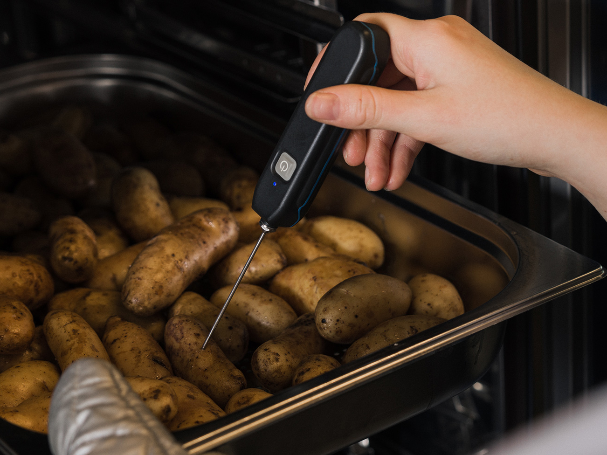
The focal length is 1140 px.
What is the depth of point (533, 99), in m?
0.65
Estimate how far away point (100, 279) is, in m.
0.83
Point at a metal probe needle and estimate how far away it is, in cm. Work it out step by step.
Position in the image: (236, 285)
Opposite edges: (202, 348), (266, 228)
Size in pixels = √((266 - 202)² + (348 - 228)²) = 136 px
True size ≈ 8.6 cm
Distance from the camera = focal length × true size / size in pixels = 1140 × 8.6 / 136 = 72.1 cm
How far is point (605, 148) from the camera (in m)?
0.65
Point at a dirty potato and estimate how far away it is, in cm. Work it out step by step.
Position in the image: (178, 259)
Opposite edges: (124, 306), (229, 214)
Size in pixels = √((229 - 124)² + (306 - 214)²) = 140 px
True size ≈ 9.7 cm
Distance from the camera = focal length × true size / size in pixels = 1140 × 9.7 / 140 = 79.0 cm
